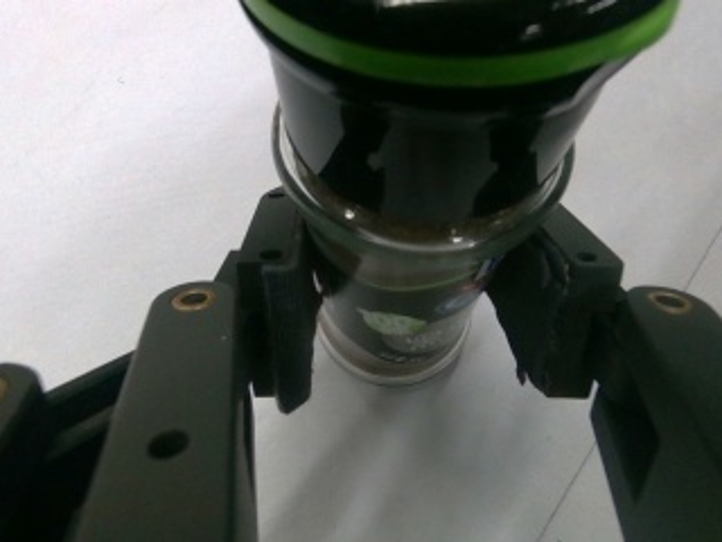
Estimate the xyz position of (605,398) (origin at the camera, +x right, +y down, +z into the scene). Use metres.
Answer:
(0.031, 0.016, 0.061)

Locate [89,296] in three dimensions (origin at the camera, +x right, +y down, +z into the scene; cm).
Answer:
(-7.8, 0.7, 14.2)

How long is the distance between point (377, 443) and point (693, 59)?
184 millimetres

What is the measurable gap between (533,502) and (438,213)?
0.095 metres

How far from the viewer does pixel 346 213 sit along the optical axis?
57 mm

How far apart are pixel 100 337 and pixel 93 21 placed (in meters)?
0.133

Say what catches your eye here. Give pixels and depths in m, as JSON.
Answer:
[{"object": "spice jar", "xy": [425, 170], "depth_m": 0.046}]

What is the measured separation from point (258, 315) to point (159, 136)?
0.418ft

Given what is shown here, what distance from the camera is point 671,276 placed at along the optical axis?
0.143 meters

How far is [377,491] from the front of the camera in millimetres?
119

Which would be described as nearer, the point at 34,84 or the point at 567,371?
the point at 567,371

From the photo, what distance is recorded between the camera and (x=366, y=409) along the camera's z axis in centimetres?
12.7

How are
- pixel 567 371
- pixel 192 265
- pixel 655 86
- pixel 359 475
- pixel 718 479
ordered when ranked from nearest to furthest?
pixel 718 479, pixel 567 371, pixel 359 475, pixel 192 265, pixel 655 86

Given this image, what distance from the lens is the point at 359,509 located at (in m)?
0.117

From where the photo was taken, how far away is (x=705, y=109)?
6.73 inches

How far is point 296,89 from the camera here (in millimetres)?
43

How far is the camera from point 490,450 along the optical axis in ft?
0.402
